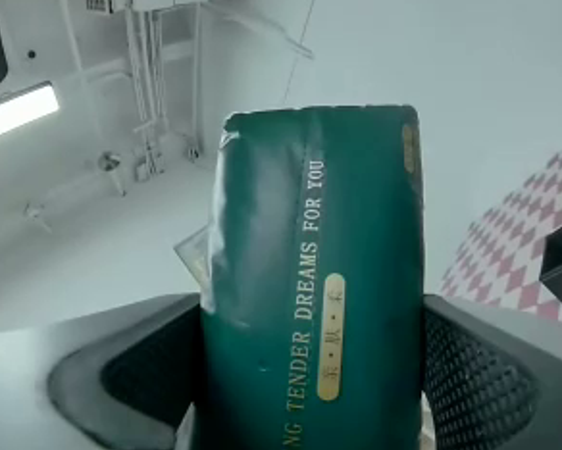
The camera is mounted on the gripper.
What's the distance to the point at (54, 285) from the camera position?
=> ~222.0 centimetres
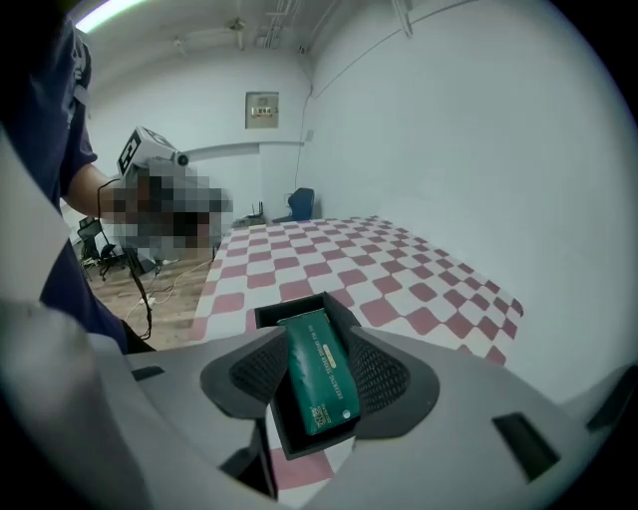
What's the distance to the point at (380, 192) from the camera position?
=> ~97.1 centimetres
